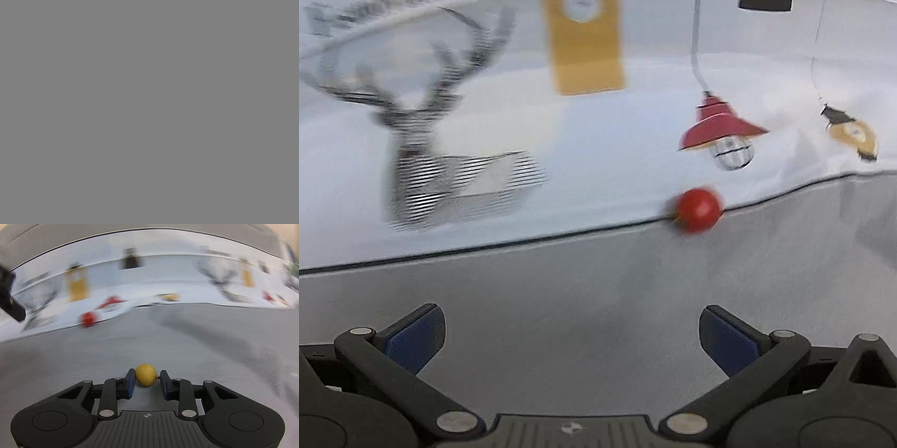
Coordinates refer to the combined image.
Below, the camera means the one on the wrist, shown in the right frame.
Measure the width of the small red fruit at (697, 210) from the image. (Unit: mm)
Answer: 35mm
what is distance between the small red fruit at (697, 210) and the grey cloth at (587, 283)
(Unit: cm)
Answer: 8.6cm
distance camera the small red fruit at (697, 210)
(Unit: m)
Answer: 0.247m
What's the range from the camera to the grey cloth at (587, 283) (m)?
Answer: 0.244m
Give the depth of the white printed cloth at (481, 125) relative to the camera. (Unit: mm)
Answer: 306mm
